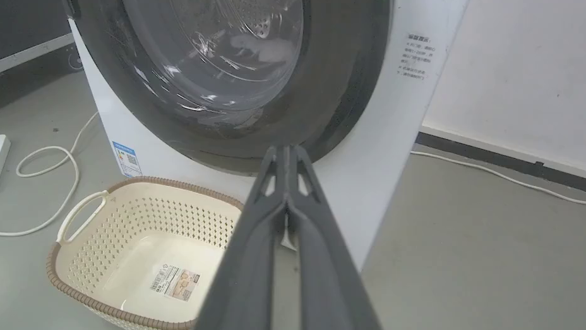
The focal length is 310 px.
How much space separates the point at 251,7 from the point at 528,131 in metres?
0.828

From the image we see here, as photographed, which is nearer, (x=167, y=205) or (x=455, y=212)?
(x=167, y=205)

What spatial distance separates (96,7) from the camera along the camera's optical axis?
0.436 metres

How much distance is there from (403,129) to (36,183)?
892 millimetres

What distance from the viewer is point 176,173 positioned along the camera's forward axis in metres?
0.653

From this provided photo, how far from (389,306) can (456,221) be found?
0.988 feet

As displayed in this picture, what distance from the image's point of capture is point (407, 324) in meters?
0.597

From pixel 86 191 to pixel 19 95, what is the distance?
677mm

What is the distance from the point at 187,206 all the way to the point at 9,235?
42.3 cm

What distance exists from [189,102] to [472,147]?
826 mm

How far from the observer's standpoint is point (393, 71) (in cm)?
34.5

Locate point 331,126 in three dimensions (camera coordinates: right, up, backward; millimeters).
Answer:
(44, 45, -363)

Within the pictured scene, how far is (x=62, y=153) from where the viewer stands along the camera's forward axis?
0.852 metres

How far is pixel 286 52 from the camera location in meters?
0.407

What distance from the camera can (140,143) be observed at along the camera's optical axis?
646 millimetres

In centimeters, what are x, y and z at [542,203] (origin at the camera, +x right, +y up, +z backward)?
(66.0, -10.1, -84.2)

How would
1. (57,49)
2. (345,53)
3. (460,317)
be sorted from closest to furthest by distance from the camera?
(345,53)
(460,317)
(57,49)

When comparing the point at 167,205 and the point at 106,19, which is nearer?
the point at 106,19

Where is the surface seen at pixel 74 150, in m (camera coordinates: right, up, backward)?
(-0.640, 0.040, -0.863)

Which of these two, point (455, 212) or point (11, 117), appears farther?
point (11, 117)

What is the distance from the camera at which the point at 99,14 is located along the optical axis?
44.2cm

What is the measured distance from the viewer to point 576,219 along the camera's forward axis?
0.805 m

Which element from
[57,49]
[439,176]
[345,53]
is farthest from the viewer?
[57,49]
